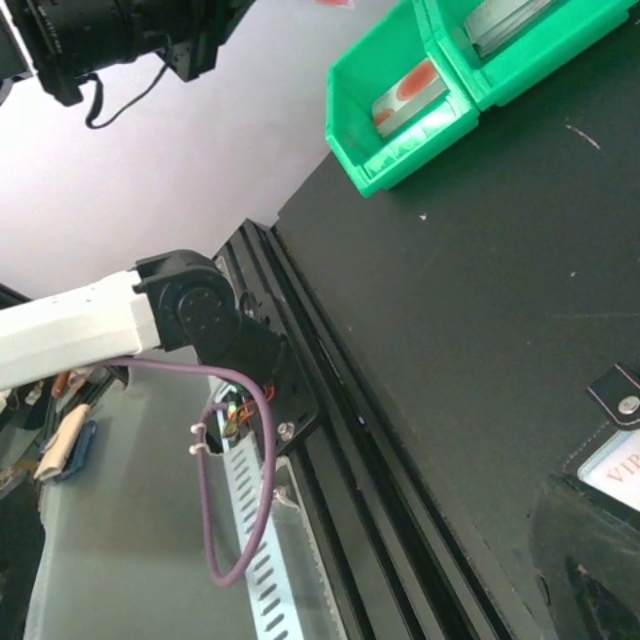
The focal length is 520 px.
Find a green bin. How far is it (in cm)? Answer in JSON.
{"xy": [375, 160], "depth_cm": 46.8}
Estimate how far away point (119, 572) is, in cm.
53.2
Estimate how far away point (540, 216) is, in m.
0.351
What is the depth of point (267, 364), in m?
0.464
